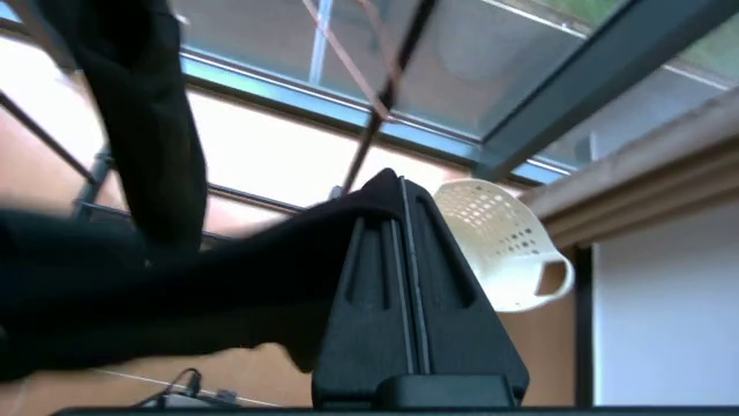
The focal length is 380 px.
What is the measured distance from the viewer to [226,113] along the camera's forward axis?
1.269 meters

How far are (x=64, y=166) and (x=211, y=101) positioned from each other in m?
0.469

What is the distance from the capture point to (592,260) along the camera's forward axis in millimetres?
1314

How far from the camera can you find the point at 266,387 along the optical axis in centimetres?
105.2

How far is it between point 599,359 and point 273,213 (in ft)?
3.683

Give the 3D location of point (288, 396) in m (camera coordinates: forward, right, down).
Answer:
(1.060, -0.225, 0.538)

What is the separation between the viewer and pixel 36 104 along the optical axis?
112.4 cm

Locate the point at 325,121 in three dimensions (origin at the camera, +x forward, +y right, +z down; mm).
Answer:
(1367, -154, -308)

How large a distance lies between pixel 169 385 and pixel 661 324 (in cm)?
133.0

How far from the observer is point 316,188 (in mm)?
1273

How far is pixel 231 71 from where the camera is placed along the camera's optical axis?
130.5 cm

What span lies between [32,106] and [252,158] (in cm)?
65.0

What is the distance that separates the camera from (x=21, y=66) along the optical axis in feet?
3.764

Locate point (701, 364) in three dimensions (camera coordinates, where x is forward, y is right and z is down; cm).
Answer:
(89.3, 79.8, 37.7)

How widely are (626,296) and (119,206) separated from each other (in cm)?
156.0

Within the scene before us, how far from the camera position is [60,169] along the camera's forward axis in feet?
3.547

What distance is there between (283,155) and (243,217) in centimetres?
25.4

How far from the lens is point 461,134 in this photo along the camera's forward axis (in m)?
1.466

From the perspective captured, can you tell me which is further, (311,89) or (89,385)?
(311,89)
